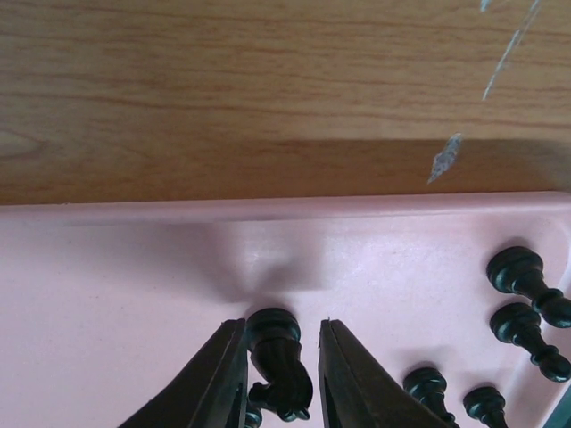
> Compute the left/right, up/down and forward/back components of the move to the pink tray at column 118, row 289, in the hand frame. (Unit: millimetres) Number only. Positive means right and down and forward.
(-47, -11, 8)
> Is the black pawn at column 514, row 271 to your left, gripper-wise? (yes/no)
No
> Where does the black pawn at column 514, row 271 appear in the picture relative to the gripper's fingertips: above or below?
Above
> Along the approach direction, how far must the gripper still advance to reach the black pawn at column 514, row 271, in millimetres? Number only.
14
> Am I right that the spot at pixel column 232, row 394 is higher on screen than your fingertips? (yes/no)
No
